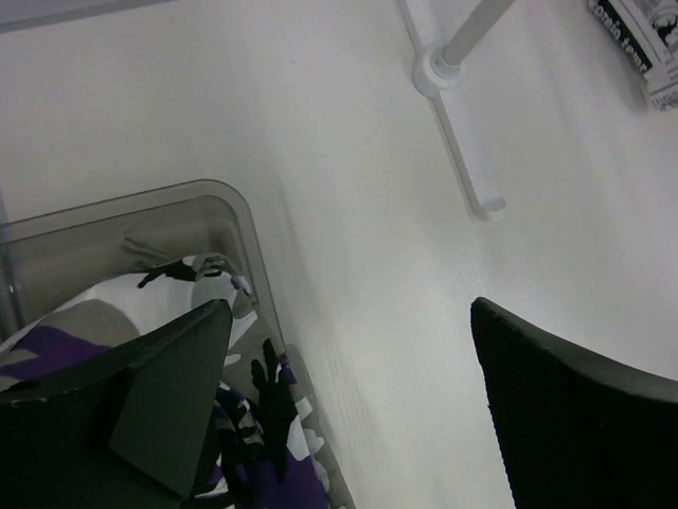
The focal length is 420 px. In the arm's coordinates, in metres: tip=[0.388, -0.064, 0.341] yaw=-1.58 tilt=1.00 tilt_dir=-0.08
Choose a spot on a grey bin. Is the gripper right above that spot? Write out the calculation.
Grey bin: at (213, 206)
Where the gripper would land: (321, 307)
Error right in the picture ≈ -0.103 m
Error up in the picture ≈ 0.094 m
Picture right, in the arm's axes = (cos(yaw), sin(yaw)) = (cos(-1.58), sin(-1.58)) = (-0.009, -1.000)
Picture up, in the arm's axes = (-sin(yaw), cos(yaw)) = (1.000, -0.009)
Move = error right × picture right + error up × picture up = -0.103 × (-0.009, -1.000) + 0.094 × (1.000, -0.009) = (0.095, 0.102) m
Target = tip + move = (0.388, -0.064) + (0.095, 0.102) = (0.483, 0.038) m
Length of the move = √(0.095² + 0.102²) = 0.139 m
Lined up (within 0.02 m)? 0.139 ≥ 0.02, so no
